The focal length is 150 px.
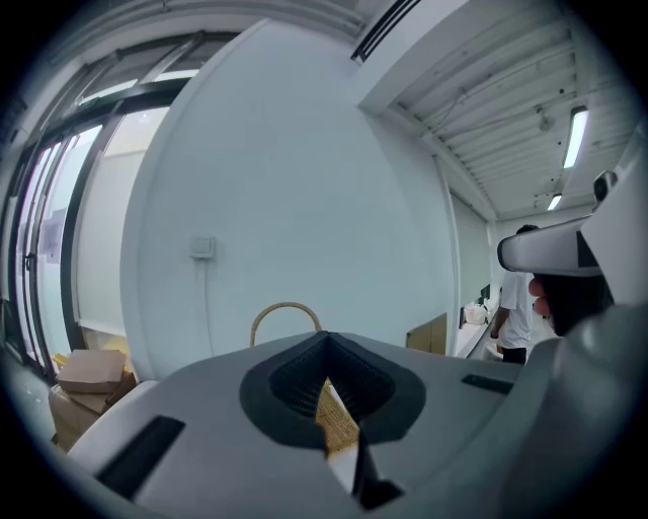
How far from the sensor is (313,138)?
708 millimetres

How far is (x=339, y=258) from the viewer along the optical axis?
2.341ft

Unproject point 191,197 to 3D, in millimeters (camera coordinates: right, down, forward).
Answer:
(-526, -236, 460)

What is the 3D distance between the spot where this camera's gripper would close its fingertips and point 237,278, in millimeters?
539

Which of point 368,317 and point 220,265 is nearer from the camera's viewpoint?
point 220,265

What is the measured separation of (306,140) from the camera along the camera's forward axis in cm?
68.9

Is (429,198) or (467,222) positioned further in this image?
(467,222)

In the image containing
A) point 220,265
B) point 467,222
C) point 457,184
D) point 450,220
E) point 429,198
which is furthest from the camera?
point 467,222

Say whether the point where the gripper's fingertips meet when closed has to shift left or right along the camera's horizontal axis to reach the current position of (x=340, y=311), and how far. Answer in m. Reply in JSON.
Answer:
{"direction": "right", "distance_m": 0.059}

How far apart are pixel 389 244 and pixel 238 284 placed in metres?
0.80

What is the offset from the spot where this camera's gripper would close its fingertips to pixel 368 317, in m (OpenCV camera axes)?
(0.210, 0.263, 0.644)

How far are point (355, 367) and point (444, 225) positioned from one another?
5.640 feet

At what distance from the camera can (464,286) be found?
1756 mm

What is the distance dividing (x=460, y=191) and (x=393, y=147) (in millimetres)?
1990

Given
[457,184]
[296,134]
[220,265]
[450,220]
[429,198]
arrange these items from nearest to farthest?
[220,265] → [296,134] → [429,198] → [450,220] → [457,184]

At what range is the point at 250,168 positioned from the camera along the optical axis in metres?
0.57

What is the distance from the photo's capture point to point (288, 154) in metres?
0.64

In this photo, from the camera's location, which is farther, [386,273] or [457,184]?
[457,184]

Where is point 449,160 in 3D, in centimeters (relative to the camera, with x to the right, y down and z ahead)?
(159.1, -125.7, 146.2)

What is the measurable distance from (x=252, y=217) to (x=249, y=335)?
0.46m

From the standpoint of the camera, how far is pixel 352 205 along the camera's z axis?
77.7 centimetres

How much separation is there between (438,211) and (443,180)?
20.60 inches

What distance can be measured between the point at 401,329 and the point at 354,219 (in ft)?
2.43

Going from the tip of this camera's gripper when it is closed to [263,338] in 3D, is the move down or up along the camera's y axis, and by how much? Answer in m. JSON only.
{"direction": "down", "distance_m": 0.262}

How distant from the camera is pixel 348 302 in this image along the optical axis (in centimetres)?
71.3

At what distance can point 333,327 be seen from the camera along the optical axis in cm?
66.7

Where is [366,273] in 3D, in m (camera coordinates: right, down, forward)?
(0.205, 0.082, 0.772)
